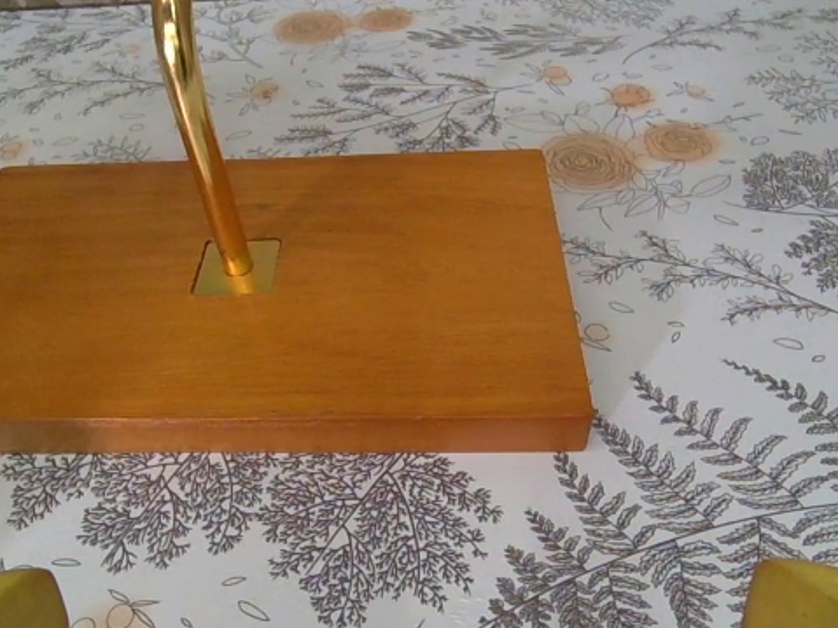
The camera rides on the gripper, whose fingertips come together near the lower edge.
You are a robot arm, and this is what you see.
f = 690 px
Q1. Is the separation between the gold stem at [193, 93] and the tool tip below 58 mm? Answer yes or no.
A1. no

